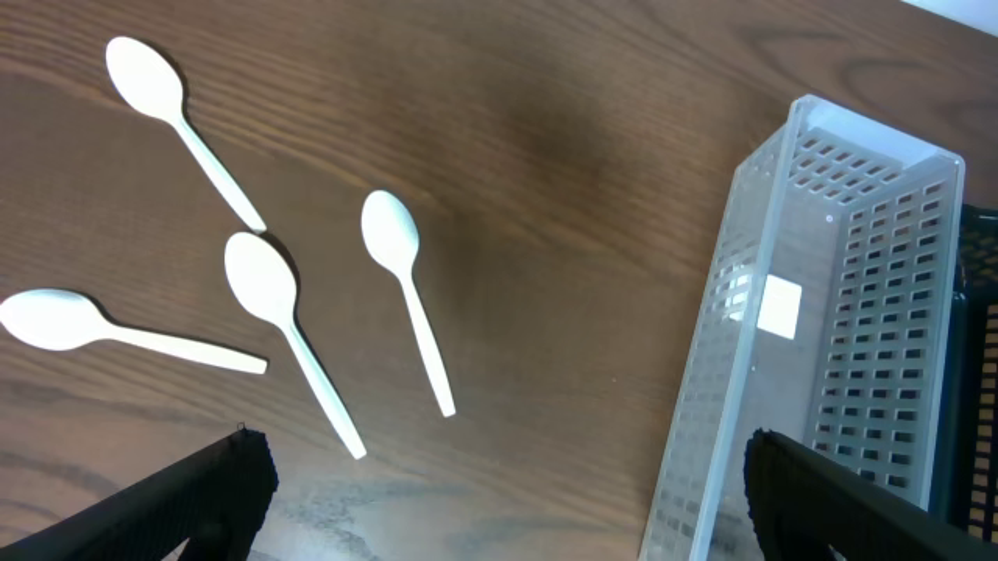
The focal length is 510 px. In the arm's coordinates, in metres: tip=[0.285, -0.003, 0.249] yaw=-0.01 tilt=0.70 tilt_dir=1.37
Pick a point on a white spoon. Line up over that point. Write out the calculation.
White spoon: at (53, 318)
Where the gripper would land: (438, 416)
Offset right in the image ≈ -0.247 m
Offset up in the image ≈ 0.058 m
Image right, in the arm's axes = (cos(yaw), sin(yaw)) = (cos(-0.01), sin(-0.01)) = (1.000, -0.010)
Image up, in the arm's axes = (-sin(yaw), cos(yaw)) = (0.010, 1.000)
Move = offset right × image right + offset up × image up = -0.247 × (1.000, -0.010) + 0.058 × (0.010, 1.000) = (-0.246, 0.060) m
New position = tip + move = (0.285, -0.003) + (-0.246, 0.060) = (0.039, 0.057) m
Distance to move = √((-0.246)² + 0.060²) = 0.253 m
Lined up before the move (within 0.02 m)? 0.253 ≥ 0.02, so no
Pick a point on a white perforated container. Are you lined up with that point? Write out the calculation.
White perforated container: at (819, 345)
Where the gripper would land: (438, 416)
Offset right in the image ≈ 0.294 m
Offset up in the image ≈ 0.057 m
Image right, in the arm's axes = (cos(yaw), sin(yaw)) = (cos(-0.01), sin(-0.01)) = (1.000, -0.010)
Image up, in the arm's axes = (-sin(yaw), cos(yaw)) = (0.010, 1.000)
Move = offset right × image right + offset up × image up = 0.294 × (1.000, -0.010) + 0.057 × (0.010, 1.000) = (0.295, 0.054) m
New position = tip + move = (0.285, -0.003) + (0.295, 0.054) = (0.580, 0.051) m
Distance to move = √(0.295² + 0.054²) = 0.300 m
Lined up (within 0.02 m)? 0.300 ≥ 0.02, so no
